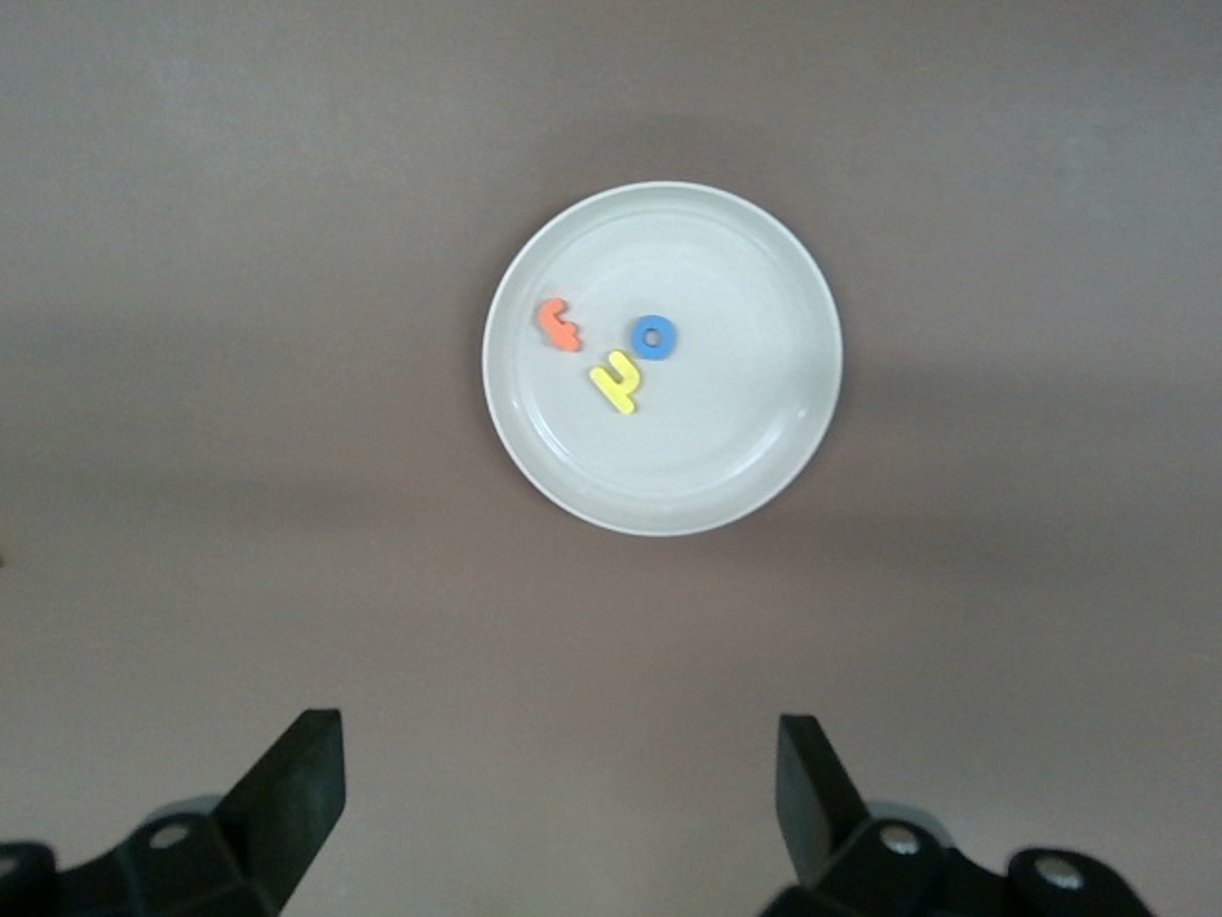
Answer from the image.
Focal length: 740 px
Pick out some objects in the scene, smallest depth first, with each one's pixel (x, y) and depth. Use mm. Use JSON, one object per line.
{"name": "orange letter", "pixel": [564, 335], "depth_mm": 418}
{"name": "white plate", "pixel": [728, 321], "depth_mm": 420}

